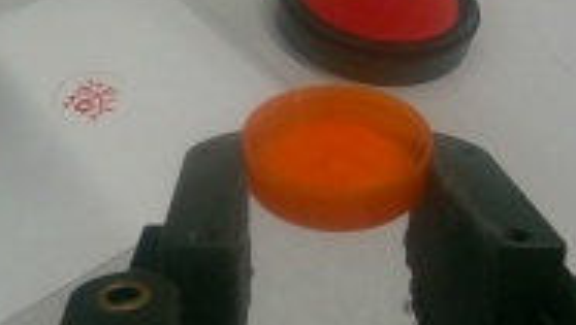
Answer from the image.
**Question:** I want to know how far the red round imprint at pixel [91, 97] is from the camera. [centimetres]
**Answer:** Approximately 19.9 centimetres.

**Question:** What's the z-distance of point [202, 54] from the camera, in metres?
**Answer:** Approximately 0.217 metres.

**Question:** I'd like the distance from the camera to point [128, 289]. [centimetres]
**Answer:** Approximately 7.0 centimetres.

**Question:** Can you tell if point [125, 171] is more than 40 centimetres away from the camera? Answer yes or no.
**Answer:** No.

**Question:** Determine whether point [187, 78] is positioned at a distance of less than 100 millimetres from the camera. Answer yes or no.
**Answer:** No.

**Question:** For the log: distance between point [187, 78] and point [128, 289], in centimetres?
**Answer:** Approximately 14.5 centimetres.

